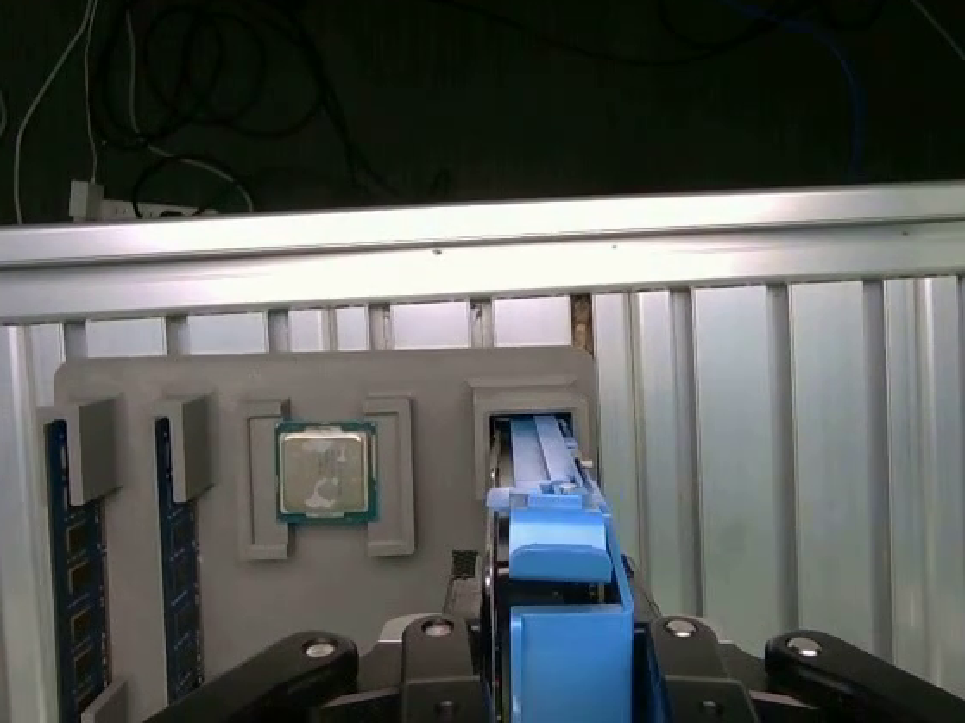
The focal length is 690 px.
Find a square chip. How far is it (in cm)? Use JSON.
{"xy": [323, 459], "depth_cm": 25.1}
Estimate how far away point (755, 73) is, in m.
1.118
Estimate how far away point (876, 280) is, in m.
0.278
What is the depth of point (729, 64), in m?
1.115
